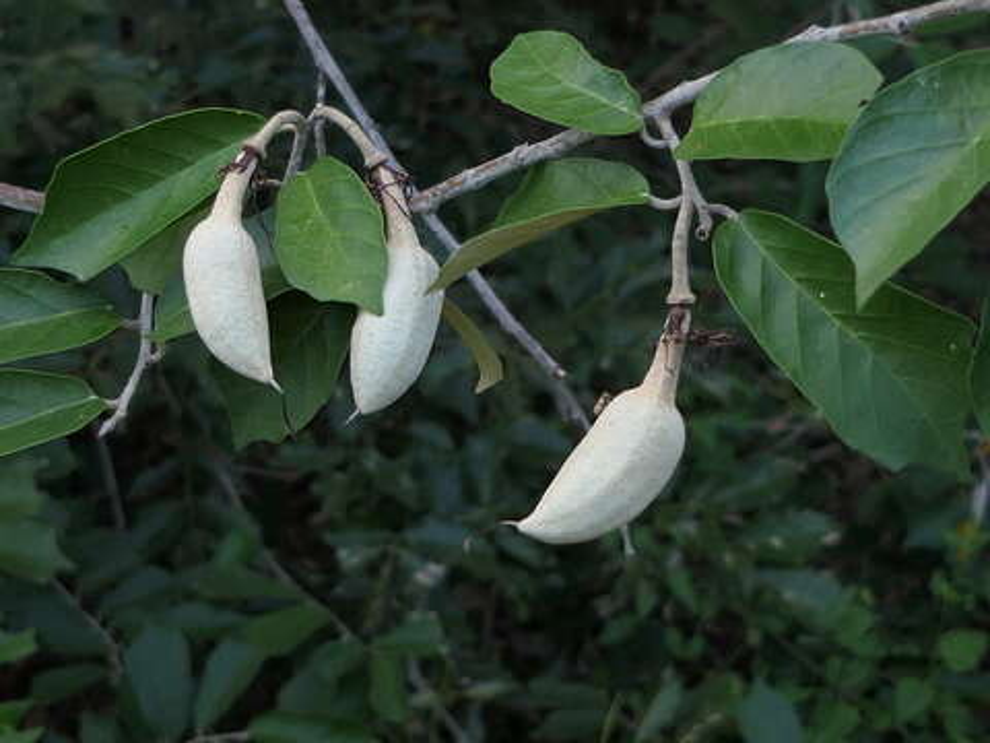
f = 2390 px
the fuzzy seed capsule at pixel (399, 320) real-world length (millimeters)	52
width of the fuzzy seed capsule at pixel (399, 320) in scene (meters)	0.019
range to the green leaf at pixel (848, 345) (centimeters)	57.7
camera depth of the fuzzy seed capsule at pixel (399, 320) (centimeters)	57.1
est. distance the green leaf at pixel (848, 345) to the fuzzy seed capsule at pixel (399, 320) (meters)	0.109
